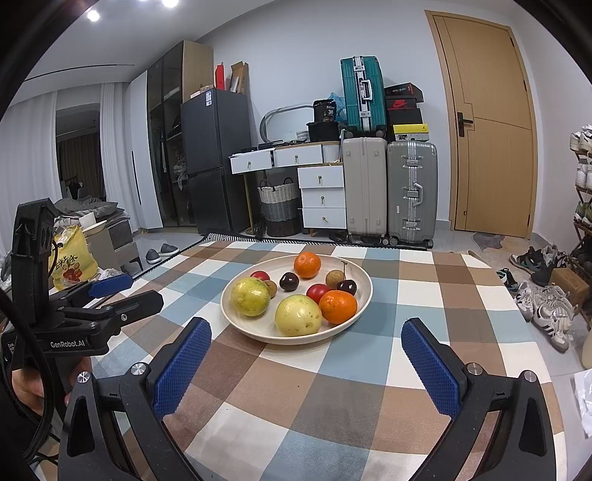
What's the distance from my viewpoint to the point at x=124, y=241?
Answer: Somewhere near 1465 millimeters.
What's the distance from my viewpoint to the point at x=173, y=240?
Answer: Somewhere near 2318 millimeters.
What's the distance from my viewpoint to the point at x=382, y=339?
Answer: Somewhere near 217 millimeters.
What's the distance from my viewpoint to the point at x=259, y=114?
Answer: Somewhere near 2102 millimeters.
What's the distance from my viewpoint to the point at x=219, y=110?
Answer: Somewhere near 1784 millimeters.
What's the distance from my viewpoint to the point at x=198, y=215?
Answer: Somewhere near 2241 millimeters.
